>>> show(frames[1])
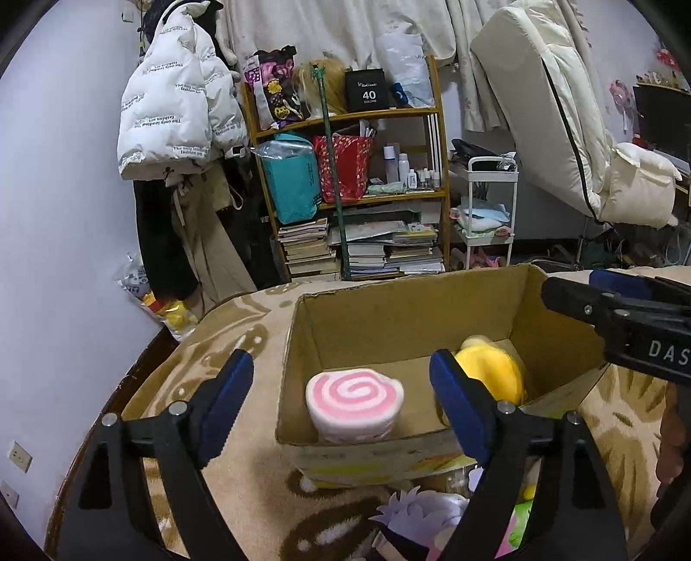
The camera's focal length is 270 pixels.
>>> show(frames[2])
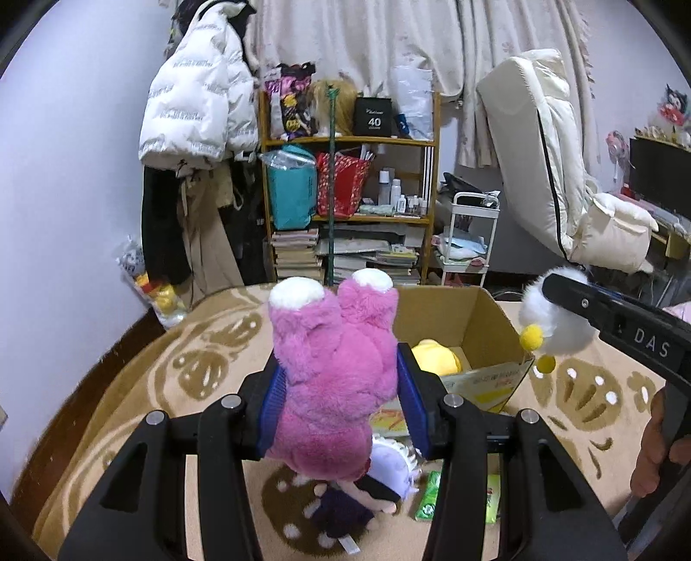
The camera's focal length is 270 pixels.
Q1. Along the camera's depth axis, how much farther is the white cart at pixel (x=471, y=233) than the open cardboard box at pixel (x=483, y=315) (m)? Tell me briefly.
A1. Approximately 0.75 metres.

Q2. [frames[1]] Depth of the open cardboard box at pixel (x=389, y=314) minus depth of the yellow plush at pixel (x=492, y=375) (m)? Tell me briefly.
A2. Estimated 0.05 metres.

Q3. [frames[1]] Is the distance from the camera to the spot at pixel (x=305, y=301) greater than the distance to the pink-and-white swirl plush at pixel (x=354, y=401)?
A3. yes

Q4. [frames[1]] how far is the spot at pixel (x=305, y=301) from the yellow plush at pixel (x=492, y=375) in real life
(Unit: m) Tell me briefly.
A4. Best guess: 0.18 metres.

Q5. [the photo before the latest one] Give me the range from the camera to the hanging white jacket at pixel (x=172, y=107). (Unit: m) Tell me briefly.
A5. It's about 0.49 metres away.

